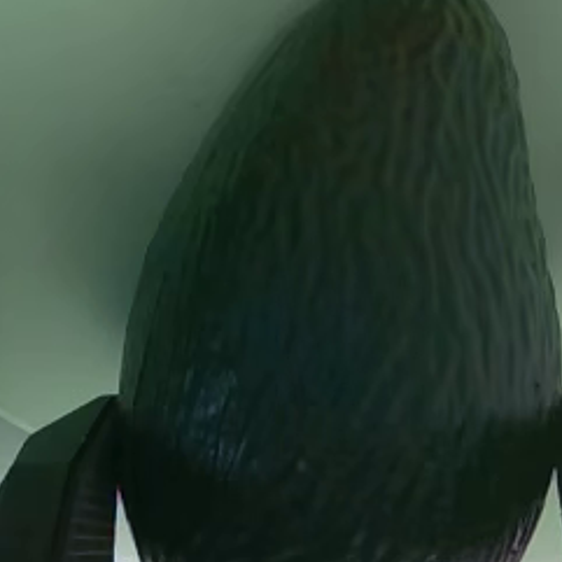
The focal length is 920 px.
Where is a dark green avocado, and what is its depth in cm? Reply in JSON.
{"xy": [339, 378], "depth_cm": 10.0}
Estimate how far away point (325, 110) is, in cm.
10.4
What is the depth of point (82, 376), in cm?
14.7
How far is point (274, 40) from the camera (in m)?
0.135
